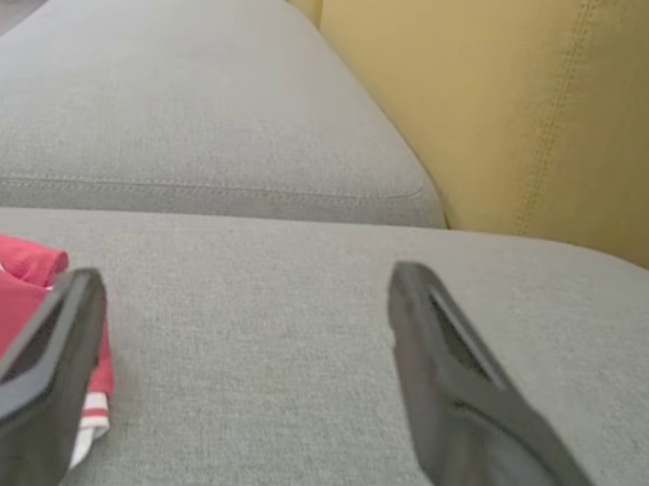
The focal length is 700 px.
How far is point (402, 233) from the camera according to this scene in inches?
19.80

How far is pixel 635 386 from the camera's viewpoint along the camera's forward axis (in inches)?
14.27

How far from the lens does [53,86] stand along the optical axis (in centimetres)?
71.3

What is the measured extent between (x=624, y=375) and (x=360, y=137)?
1.413 ft

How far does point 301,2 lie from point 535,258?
4.687ft

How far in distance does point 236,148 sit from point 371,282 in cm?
29.1

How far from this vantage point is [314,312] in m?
0.366

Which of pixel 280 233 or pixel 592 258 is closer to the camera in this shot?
pixel 280 233

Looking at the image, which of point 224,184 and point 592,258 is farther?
point 224,184

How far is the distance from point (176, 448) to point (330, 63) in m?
0.832

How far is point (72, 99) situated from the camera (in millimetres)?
691

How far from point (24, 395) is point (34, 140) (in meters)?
0.594

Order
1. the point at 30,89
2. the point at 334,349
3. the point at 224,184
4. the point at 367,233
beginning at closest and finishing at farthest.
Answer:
the point at 334,349
the point at 367,233
the point at 224,184
the point at 30,89

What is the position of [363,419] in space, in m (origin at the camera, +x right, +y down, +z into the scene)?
(0.015, 0.074, 0.297)

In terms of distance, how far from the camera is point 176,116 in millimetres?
688

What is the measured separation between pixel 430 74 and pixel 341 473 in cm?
63.5

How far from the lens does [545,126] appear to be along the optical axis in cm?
62.1

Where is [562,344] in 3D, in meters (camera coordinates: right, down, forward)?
(0.124, 0.053, 0.387)

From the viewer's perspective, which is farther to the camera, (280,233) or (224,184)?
(224,184)

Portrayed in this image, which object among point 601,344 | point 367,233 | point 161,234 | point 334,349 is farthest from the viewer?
point 367,233

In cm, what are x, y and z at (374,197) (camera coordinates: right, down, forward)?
(4.4, -4.2, 65.7)

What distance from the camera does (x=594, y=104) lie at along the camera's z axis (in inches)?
23.62

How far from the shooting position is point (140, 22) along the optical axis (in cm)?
106.1
